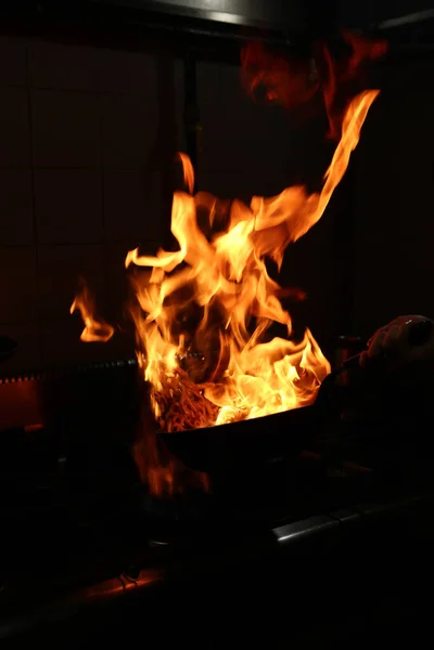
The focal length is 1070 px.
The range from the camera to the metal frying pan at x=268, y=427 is 1.68 meters.
